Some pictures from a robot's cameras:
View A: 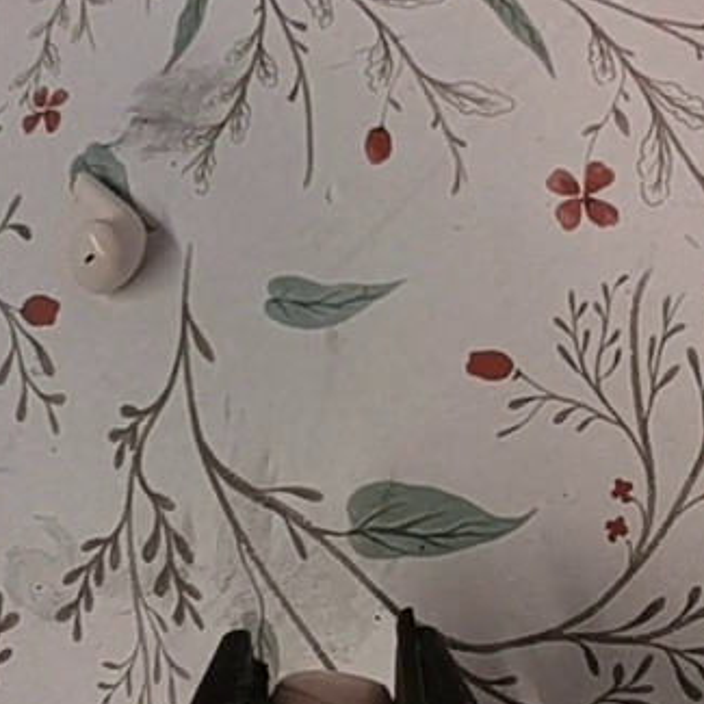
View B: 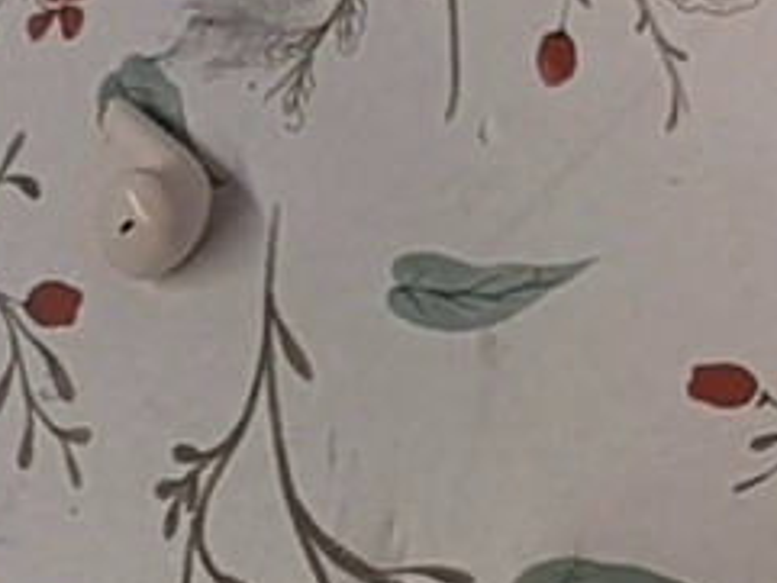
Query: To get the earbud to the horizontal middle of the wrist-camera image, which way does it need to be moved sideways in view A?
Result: right
